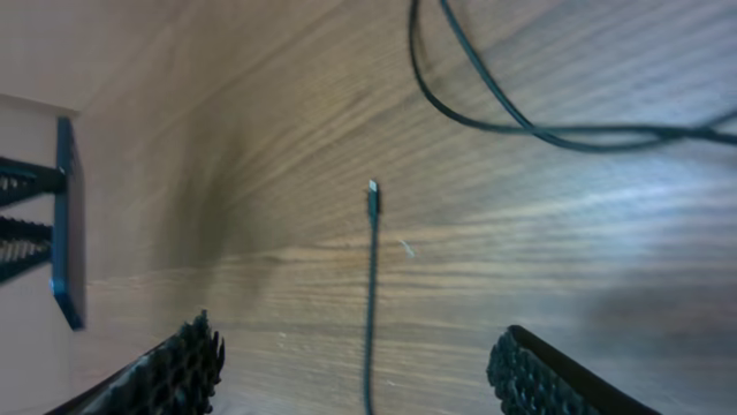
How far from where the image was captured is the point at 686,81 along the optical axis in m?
0.188

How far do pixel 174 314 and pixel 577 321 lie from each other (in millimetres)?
492

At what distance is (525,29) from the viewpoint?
238 mm

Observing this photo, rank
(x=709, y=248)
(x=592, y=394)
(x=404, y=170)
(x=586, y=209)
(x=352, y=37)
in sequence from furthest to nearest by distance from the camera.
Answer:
(x=352, y=37), (x=404, y=170), (x=586, y=209), (x=709, y=248), (x=592, y=394)

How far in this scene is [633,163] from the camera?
0.655 ft

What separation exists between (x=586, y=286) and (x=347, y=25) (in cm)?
28.1

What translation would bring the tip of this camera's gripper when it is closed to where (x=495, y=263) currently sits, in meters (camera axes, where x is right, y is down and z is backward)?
(0.085, 0.003, -0.149)

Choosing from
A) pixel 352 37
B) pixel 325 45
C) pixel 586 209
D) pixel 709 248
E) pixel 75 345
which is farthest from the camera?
pixel 75 345

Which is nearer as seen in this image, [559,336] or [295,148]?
[559,336]

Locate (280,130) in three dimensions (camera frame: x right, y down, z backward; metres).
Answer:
(-0.087, -0.077, -0.387)

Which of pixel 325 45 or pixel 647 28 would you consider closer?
pixel 647 28

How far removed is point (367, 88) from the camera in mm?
317

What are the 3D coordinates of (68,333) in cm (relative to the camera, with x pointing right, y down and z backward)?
(-63.2, 27.3, -79.0)

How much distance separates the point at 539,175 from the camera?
0.752 feet

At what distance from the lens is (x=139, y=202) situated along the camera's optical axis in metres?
0.602

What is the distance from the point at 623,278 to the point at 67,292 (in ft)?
1.062

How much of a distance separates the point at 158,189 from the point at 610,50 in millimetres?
576

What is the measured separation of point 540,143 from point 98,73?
2.605ft

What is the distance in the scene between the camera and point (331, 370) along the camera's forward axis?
0.327 metres

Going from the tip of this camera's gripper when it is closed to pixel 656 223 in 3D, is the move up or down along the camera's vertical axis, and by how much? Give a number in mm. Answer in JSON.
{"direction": "up", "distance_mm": 26}

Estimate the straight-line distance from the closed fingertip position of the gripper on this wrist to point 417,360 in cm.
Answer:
20.1

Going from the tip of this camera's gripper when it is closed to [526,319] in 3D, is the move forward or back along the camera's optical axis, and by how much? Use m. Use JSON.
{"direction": "forward", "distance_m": 0.135}

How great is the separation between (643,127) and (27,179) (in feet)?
1.245

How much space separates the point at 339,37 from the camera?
13.45 inches

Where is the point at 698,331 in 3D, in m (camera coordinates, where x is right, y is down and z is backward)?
(0.162, 0.061, -0.181)

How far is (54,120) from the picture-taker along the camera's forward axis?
2.782ft

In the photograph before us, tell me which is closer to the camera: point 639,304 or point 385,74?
point 639,304
